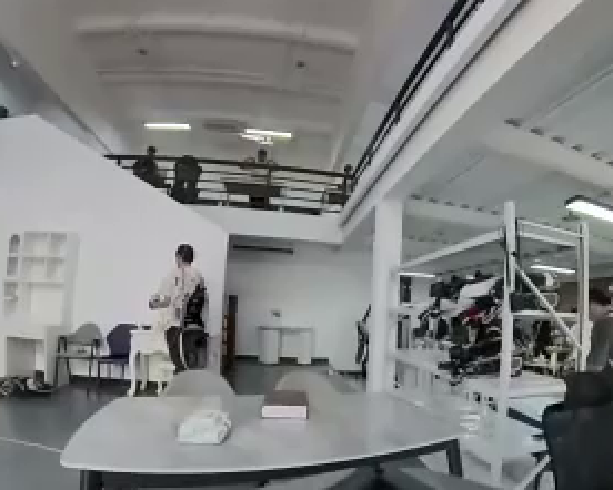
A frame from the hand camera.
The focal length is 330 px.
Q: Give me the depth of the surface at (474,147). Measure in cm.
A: 267.9 cm
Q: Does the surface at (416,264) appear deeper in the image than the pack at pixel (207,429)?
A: Yes
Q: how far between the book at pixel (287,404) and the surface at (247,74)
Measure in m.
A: 7.294 m
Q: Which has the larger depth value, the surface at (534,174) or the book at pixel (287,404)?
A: The surface at (534,174)
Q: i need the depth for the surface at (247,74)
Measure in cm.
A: 698.4 cm
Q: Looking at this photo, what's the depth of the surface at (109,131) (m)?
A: 7.168 m
